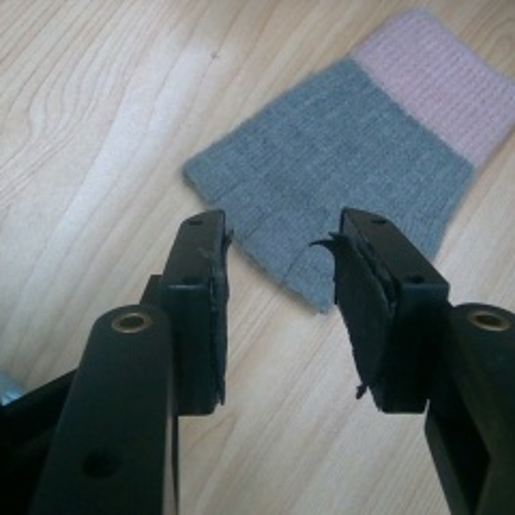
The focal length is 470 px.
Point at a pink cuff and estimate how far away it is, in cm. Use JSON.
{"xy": [464, 101], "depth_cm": 24.5}
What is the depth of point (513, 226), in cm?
23.3
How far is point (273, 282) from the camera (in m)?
0.21
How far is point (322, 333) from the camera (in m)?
0.21
